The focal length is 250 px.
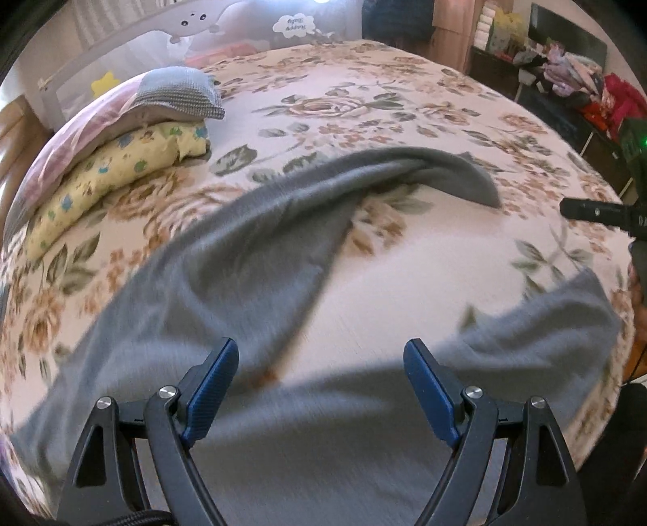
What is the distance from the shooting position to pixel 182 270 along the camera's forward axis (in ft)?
0.762

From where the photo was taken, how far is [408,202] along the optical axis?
281 mm

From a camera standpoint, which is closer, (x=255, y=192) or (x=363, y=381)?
(x=363, y=381)

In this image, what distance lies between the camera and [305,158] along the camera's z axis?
0.330 metres

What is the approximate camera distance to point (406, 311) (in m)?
0.211

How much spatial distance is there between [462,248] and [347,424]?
0.212m

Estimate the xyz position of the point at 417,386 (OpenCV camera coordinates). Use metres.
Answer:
(0.044, 0.051, 0.099)

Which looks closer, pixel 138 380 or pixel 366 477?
pixel 366 477

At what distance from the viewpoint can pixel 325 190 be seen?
10.00 inches

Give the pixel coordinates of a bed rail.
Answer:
(170, 44)

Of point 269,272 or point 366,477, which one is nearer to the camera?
point 366,477

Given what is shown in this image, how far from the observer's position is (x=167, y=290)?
22.6 cm

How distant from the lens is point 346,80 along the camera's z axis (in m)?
0.512

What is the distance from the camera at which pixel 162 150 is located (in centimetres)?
31.2

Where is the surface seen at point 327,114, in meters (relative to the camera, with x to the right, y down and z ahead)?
(0.013, -0.300, 0.400)

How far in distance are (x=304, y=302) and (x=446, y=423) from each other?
164mm

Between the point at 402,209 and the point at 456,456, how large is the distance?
26.6cm

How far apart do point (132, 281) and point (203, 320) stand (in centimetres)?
12.7
